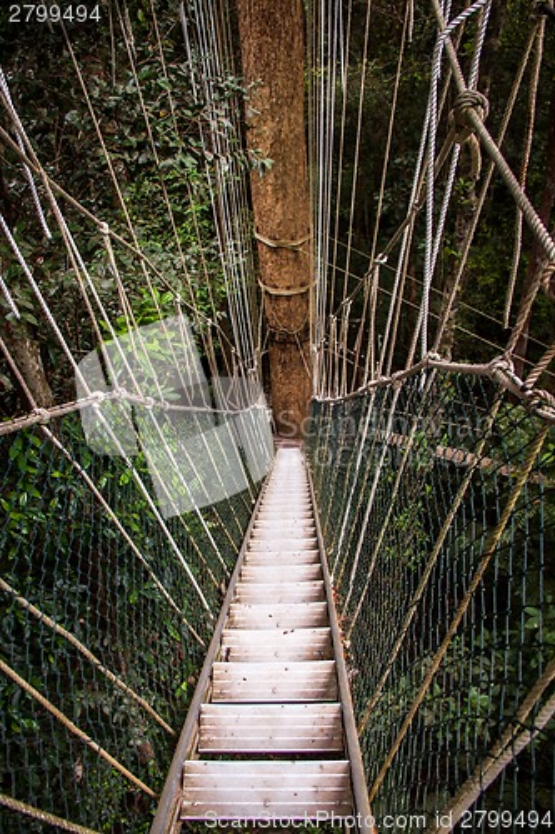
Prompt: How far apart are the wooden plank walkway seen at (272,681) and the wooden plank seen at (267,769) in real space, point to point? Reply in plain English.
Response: Roughly 1.0 feet in a straight line.

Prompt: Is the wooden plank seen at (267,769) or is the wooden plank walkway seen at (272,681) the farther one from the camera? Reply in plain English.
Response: I think the wooden plank walkway.

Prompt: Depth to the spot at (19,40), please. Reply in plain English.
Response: It's 6.1 feet away.

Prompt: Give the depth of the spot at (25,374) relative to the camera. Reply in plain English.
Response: Maybe 6.0 feet.

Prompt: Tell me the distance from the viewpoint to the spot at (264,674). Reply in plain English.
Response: About 6.8 feet from the camera.

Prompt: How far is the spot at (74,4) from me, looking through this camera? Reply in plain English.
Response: Around 6.1 feet.

